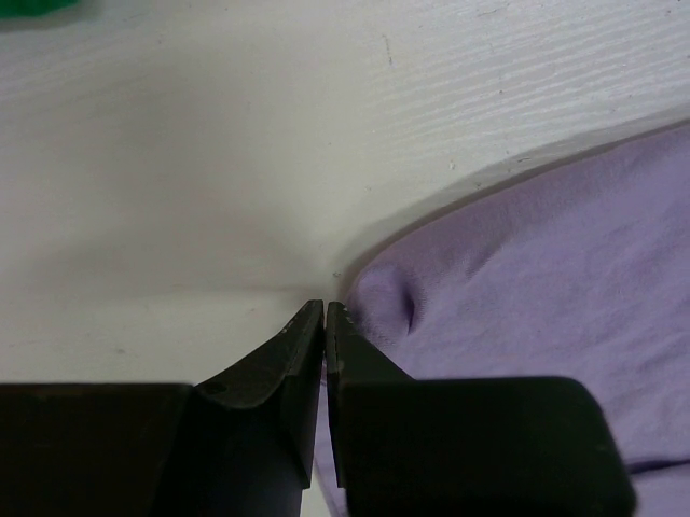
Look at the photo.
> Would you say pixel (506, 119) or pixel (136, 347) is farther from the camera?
pixel (136, 347)
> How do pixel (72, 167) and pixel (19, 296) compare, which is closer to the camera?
pixel (72, 167)
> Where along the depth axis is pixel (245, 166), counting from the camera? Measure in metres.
0.139m
